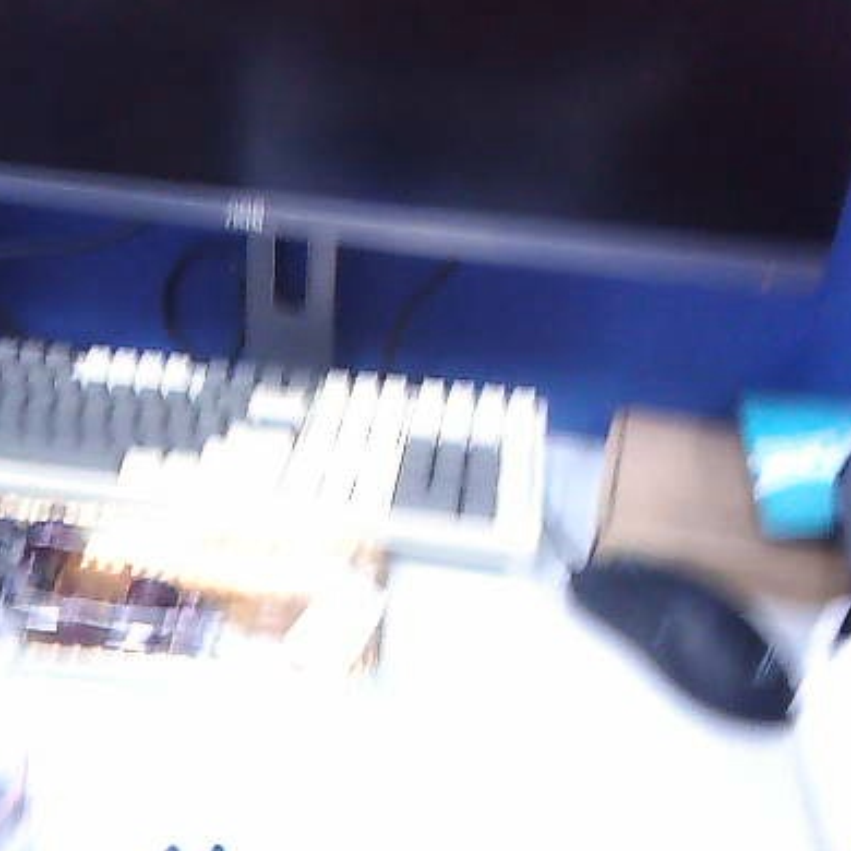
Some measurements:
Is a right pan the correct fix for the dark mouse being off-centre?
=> yes
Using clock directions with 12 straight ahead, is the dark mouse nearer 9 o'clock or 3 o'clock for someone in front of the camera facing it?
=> 9 o'clock
